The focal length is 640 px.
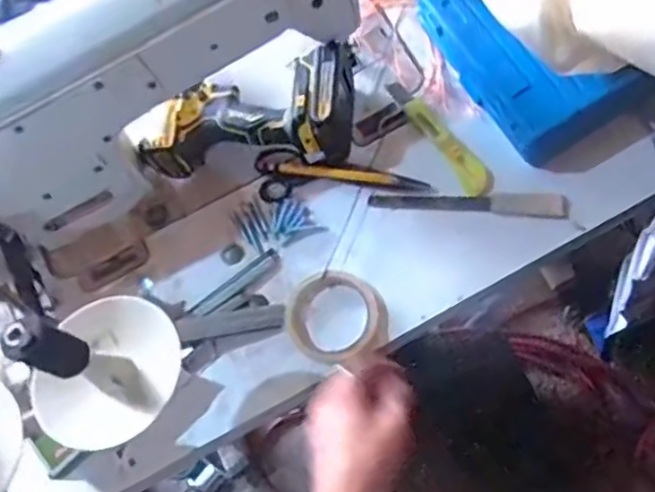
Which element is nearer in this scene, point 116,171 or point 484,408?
point 116,171

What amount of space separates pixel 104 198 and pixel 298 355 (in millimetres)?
272

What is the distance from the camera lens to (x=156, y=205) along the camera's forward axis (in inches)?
29.09

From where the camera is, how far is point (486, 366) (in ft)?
4.324

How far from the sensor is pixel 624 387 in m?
1.223

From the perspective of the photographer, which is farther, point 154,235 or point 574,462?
point 574,462

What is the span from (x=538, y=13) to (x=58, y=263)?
1.884 ft

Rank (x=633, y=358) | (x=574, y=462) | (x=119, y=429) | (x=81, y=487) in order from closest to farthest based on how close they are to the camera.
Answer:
(x=119, y=429), (x=81, y=487), (x=633, y=358), (x=574, y=462)

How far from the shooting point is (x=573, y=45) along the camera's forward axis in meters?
0.605

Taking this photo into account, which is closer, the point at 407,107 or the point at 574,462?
the point at 407,107

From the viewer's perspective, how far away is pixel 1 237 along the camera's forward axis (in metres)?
0.762

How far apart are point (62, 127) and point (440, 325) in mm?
909

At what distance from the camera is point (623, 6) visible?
21.31 inches

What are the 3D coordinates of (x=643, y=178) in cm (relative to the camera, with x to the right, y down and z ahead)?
(34.2, -7.3, 66.6)

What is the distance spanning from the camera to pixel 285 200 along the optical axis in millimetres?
723

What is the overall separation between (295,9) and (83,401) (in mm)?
398

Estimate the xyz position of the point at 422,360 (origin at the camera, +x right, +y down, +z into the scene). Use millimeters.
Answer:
(205, 247, 1352)

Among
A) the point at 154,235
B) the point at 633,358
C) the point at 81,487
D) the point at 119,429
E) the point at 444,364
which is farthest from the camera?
the point at 444,364

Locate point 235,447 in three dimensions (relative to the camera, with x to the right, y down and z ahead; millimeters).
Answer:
(-192, 427, 1359)

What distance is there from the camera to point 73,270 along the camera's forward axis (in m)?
0.761

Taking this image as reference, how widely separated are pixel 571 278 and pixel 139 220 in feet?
3.022

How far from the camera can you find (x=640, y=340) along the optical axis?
1.072 metres

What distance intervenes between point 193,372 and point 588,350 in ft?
3.076
